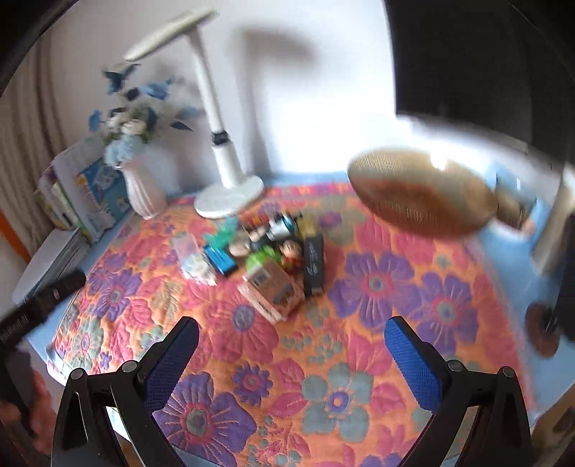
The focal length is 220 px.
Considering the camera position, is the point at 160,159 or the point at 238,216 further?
the point at 160,159

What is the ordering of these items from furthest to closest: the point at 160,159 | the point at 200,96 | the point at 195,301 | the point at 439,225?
the point at 160,159, the point at 200,96, the point at 195,301, the point at 439,225

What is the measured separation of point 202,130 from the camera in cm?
45.6

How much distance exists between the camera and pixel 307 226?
0.318 m

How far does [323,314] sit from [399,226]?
0.156m

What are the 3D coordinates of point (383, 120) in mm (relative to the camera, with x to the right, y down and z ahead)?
(213, -305, 406)

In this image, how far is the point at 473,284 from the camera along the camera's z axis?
216mm

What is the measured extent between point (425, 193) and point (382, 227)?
0.158 metres

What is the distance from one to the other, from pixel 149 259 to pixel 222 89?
0.402 meters

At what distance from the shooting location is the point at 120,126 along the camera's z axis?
1.061ft

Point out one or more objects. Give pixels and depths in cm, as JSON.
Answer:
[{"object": "pink carton", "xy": [272, 287], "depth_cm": 23.0}, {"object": "blue box", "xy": [220, 259], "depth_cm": 30.7}, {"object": "black box", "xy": [313, 263], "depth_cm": 26.6}]

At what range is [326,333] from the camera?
0.217m

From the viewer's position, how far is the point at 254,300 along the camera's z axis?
22.7 centimetres

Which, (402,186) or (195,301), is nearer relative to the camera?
(195,301)

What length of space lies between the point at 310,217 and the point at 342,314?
0.190m

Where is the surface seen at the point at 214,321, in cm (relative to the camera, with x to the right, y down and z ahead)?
(-9.0, 8.0, 24.5)

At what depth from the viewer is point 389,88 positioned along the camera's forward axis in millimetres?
348

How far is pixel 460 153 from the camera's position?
0.409 meters
